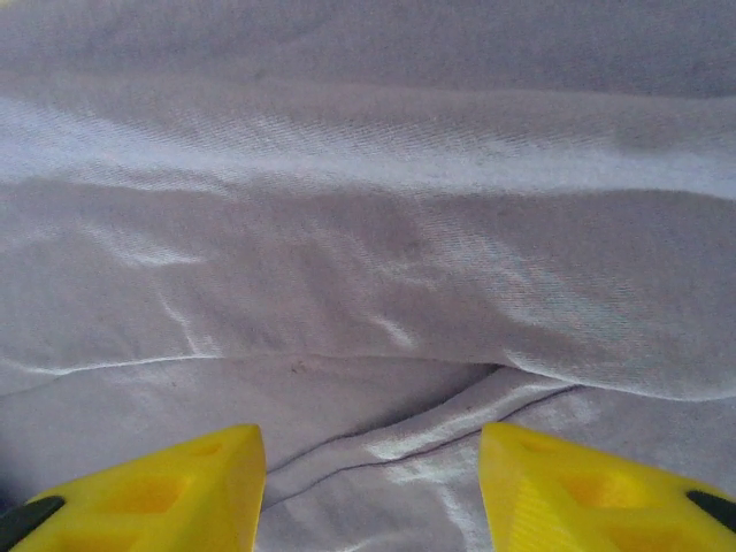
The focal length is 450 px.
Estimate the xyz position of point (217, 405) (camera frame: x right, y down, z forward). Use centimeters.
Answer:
(-4.8, 4.3, 15.1)

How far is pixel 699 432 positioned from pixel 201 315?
0.462 ft

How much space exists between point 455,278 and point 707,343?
61mm

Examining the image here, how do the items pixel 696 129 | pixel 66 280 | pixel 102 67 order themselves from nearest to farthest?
1. pixel 696 129
2. pixel 102 67
3. pixel 66 280

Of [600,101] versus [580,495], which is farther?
[600,101]

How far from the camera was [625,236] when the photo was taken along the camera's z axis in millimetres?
102

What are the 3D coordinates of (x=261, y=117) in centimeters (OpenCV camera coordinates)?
(-2.5, -4.0, 11.2)

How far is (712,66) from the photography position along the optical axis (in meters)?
0.087

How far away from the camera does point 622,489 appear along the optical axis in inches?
2.66

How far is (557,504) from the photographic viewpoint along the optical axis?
6.0 cm

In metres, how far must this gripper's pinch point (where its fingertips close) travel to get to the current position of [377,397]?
0.042

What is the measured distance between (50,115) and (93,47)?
0.98 inches

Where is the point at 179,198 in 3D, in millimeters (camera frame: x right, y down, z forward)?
(-51, -22, 125)

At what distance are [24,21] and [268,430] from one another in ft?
0.442

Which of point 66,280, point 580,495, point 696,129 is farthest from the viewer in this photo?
point 66,280

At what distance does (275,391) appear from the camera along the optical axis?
5.63 inches

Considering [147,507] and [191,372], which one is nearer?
[147,507]

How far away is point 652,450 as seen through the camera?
0.120 m

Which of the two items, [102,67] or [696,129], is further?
[102,67]

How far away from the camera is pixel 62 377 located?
0.163 metres

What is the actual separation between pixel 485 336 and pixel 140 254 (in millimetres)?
103

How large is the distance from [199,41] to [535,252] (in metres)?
0.096

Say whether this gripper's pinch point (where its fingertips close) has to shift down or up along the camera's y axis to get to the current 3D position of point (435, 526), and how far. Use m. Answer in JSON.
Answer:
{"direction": "down", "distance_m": 0.048}

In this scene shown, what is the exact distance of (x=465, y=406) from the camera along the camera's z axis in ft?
0.424

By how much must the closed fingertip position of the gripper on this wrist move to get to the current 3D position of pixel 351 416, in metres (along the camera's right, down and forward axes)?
(-0.005, 0.008, 0.047)

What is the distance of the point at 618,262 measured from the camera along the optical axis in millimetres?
105

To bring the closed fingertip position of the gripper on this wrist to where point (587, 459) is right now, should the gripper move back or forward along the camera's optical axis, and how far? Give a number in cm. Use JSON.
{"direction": "back", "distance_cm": 2.1}
